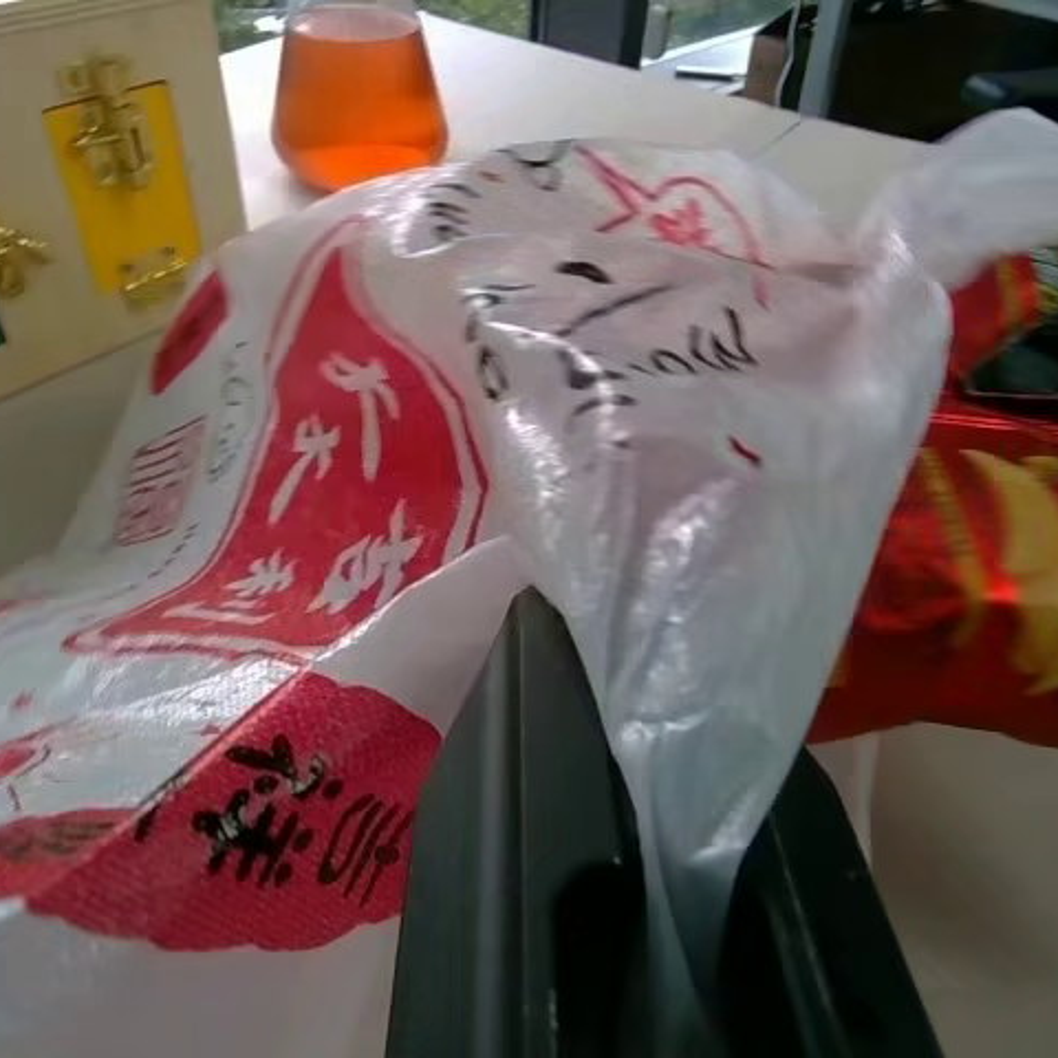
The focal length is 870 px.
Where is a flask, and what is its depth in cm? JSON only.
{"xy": [353, 95], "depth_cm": 38.1}
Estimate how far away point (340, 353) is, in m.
0.165
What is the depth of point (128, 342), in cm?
29.9
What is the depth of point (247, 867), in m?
0.095
